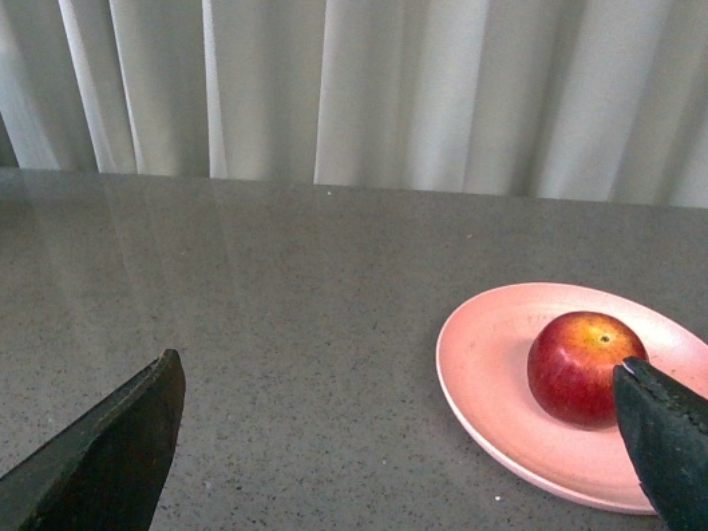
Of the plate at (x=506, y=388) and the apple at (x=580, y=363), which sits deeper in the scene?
I'd go with the plate.
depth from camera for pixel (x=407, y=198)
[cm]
Looks like 72.4 cm.
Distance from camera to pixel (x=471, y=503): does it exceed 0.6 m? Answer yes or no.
no
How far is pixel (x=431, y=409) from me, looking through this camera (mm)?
403 mm, roughly.
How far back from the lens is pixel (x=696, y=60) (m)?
Somewhere near 0.620 m.
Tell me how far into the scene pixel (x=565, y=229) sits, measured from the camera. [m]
The depth is 0.651 m.
